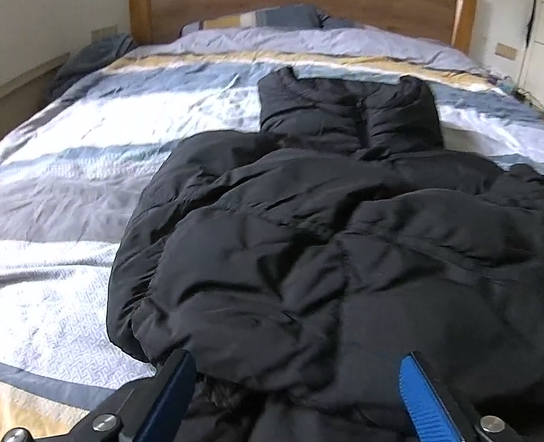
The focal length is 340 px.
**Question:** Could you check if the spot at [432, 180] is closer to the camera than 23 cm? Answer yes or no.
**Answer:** no

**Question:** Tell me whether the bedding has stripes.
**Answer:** Yes, it is striped.

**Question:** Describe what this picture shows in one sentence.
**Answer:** A black puffy jacket lies folded on a bed with striped bedding in white, grey, blue and yellow, with the tips of a gripper visible at the bottom edge.

